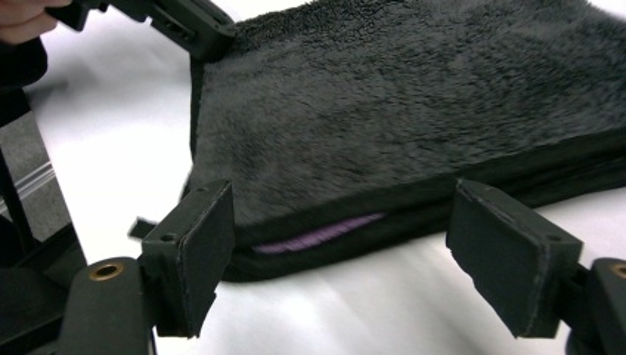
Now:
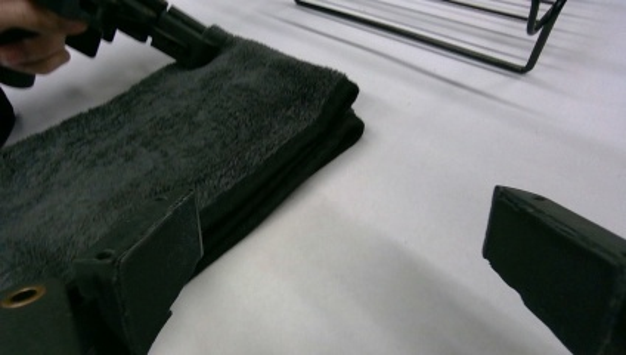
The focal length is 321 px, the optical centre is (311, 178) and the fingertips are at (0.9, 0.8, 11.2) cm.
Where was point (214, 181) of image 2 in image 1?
[460, 146]
